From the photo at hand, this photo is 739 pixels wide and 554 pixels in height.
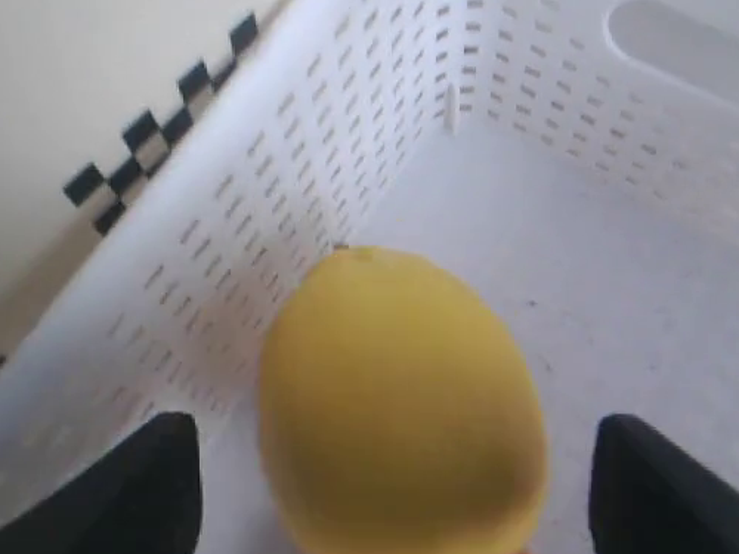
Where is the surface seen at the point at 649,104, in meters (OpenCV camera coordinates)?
(0.068, -0.042, 0.175)

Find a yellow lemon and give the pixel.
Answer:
[396,409]

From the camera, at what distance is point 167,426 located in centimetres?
11.0

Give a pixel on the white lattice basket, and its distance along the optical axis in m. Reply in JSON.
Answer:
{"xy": [411, 130], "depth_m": 0.205}

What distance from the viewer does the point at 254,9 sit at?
12.6 centimetres

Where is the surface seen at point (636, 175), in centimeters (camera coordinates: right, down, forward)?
(7.3, -2.8, 19.8)

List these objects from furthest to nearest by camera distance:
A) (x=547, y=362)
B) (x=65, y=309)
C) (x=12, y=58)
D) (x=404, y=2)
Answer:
(x=547, y=362), (x=404, y=2), (x=65, y=309), (x=12, y=58)

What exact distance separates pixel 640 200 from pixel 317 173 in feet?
0.32

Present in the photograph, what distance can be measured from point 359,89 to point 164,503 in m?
0.10

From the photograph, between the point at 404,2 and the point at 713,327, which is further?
the point at 713,327

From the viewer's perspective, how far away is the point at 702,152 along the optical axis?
0.18 m

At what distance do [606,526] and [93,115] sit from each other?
10.0 cm

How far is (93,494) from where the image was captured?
0.09 m

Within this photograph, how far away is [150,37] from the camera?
0.357 feet

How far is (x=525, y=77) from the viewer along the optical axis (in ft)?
0.63

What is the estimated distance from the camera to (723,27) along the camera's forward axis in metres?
0.15

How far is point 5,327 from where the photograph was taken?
128mm

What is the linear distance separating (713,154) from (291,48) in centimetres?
10.9
